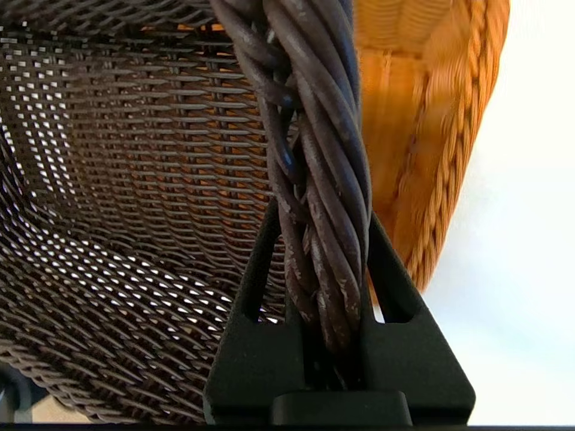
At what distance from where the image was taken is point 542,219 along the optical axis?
11.76 inches

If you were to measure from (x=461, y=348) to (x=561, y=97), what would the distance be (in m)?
0.215

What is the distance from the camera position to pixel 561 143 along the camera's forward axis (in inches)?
11.22

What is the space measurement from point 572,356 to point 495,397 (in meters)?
0.072

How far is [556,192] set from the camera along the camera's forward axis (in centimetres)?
29.2

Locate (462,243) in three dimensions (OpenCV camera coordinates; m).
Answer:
(0.145, 0.023, 0.325)

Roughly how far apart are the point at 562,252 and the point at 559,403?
5.07 inches

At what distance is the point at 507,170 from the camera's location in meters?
0.302

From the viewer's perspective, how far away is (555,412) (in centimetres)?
32.1

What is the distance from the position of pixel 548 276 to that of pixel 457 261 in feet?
0.217

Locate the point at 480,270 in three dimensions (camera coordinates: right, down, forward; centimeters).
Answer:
(16.0, 4.6, 32.4)

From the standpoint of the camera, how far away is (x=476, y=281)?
1.071 feet

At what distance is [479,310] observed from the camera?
1.083 ft

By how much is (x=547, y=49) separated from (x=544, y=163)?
0.263 ft

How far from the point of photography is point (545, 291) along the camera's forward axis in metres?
0.308

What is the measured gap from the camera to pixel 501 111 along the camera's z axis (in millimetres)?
296

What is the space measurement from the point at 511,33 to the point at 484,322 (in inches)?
8.99

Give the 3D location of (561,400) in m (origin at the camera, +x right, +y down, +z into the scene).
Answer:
(0.224, 0.151, 0.318)
